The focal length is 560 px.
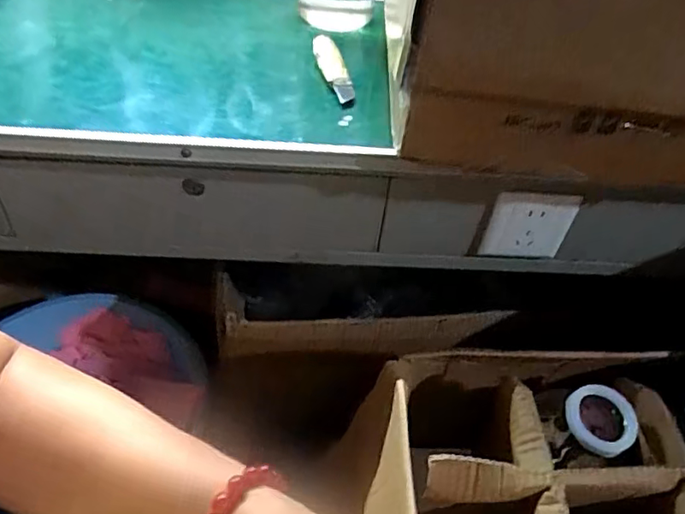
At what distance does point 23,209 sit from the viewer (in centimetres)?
54.3

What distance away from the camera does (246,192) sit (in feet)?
1.76

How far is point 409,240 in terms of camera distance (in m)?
0.58

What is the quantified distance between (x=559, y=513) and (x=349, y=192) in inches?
12.66

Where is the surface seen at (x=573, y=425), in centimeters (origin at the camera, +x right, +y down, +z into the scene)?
(19.6, 14.3, 47.8)

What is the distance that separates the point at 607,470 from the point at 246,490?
0.31 metres

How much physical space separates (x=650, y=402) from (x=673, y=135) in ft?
0.77

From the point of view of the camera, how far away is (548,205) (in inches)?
21.73

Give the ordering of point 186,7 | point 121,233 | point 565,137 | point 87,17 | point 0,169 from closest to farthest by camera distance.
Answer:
point 565,137
point 0,169
point 121,233
point 87,17
point 186,7

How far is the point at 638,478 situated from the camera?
43.7 cm

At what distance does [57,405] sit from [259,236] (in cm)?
29.3

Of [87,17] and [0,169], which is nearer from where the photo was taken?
[0,169]

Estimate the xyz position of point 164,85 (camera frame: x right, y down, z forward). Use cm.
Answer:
(-17.0, -16.4, 52.9)

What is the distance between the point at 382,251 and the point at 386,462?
8.51 inches

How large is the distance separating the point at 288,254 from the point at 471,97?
10.15 inches

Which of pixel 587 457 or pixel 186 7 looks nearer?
pixel 587 457

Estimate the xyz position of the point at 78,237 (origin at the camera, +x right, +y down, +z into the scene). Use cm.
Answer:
(-27.3, -2.0, 57.1)

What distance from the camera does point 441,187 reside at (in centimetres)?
51.7

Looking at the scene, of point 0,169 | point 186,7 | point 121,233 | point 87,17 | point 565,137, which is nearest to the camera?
point 565,137

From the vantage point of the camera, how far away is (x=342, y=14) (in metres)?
0.70

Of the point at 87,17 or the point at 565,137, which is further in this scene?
the point at 87,17

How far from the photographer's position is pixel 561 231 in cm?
56.8

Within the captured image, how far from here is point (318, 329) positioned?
25.02 inches
